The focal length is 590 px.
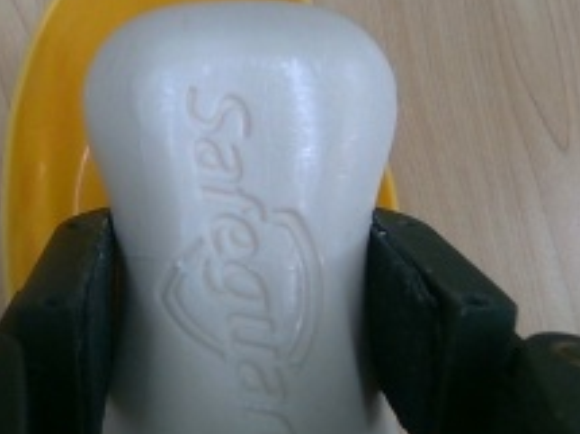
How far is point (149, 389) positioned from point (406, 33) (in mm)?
144

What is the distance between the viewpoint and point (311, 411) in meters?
0.084

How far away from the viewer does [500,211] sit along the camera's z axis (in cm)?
19.5

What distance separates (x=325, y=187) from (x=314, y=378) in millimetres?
27

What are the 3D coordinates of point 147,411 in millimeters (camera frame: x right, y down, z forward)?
(-21, 28, 82)

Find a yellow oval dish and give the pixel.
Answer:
[52,146]

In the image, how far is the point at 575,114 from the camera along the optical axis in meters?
0.206

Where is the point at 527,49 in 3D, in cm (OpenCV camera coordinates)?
(7.4, -5.3, 20.2)

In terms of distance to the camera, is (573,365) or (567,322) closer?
(573,365)

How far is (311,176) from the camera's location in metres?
0.085

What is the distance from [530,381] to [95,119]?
0.066 meters

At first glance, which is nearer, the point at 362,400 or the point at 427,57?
the point at 362,400

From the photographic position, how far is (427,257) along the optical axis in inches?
3.38

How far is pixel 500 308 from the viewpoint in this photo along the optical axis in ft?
0.244

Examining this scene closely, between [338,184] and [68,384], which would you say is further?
[338,184]

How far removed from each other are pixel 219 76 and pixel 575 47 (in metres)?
0.166

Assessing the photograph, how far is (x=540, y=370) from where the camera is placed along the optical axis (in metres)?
0.070

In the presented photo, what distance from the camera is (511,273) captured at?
19.4 cm
